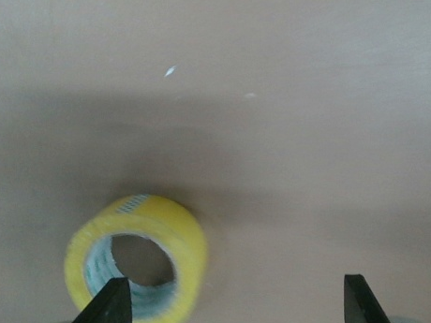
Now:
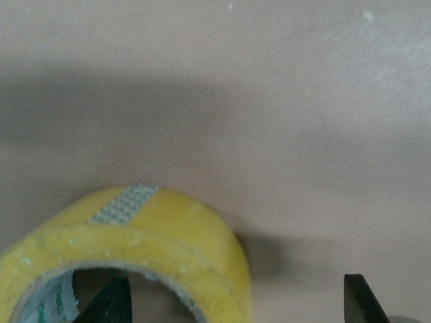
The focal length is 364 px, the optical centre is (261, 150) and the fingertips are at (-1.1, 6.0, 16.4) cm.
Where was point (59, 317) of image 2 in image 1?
[104, 266]
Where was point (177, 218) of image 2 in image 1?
[157, 209]
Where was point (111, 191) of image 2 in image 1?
[123, 198]
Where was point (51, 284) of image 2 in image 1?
[100, 244]
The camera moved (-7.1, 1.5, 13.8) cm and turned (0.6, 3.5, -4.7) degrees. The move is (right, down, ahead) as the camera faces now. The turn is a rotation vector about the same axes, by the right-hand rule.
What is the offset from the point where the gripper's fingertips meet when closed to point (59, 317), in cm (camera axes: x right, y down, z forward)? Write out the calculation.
Match in image 1: (104, 266)
Lens distortion: small
Corrected for the turn = (104, 266) rotated by (-0.6, -3.5, 4.7) degrees = (67, 259)
Disparity in y = 259 - 317 = -58 px
Pixels from centre = 259 - 150 = 109 px
Depth = (focal length · move down - pixels from centre · move ahead) / disparity = (364 · 1.5 - 109 · 13.8) / (-58) = (546 - 1504.2) / (-58) = -958.2 / (-58) = 16.5 cm
Right of the camera ≈ -9.3 cm
Down from the camera ≈ 7.7 cm
Offset = (right, down, depth) - fingertips = (-9.3, 7.7, 16.5) - (-1.1, 6.0, 16.4) = (-8.2, 1.7, 0.1) cm
Is that point where the fingertips would close? no
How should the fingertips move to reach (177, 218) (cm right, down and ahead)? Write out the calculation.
Match in image 1: (157, 209)
Lens distortion: small
Corrected for the turn = (157, 209) rotated by (-0.6, -3.5, 4.7) degrees = (128, 204)
Disparity in x = 128 - 177 = -49 px
Pixels from centre = 128 - 261 = -133 px
Depth = (focal length · move right - pixels from centre · move ahead) / disparity = (364 · (-7.1) - (-133) · 13.8) / (-49) = (-2584.4 - (-1835.4)) / (-49) = -749 / (-49) = 15.3 cm
Right of the camera = (x - centre x) · depth / focal length = (177 - 261) · 15.3 / 364 = -3.5 cm
Down from the camera = (y - centre y) · depth / focal length = (218 - 150) · 15.3 / 364 = 2.9 cm
Offset = (right, down, depth) - fingertips = (-3.5, 2.9, 15.3) - (-1.1, 6.0, 16.4) = (-2.4, -3.1, -1.1) cm
Is that point where the fingertips would close? no
